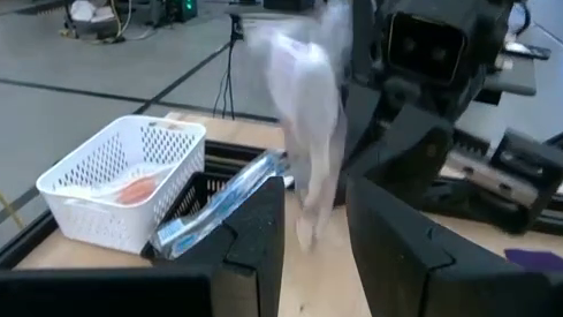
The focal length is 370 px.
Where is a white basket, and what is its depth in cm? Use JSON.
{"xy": [141, 138], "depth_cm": 58.7}
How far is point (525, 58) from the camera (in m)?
0.88
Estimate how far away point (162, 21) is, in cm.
466.9
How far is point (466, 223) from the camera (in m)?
0.50
